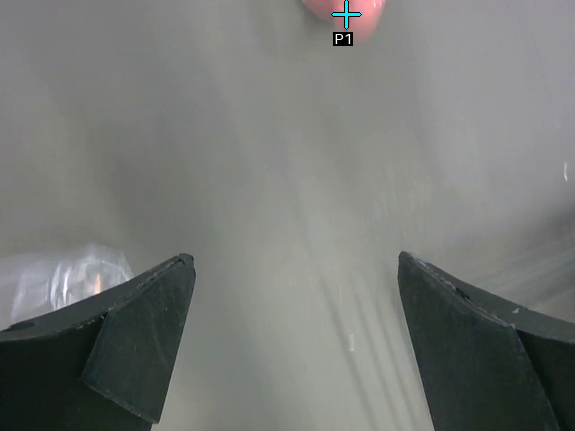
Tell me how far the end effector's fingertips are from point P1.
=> I estimate 224 mm.
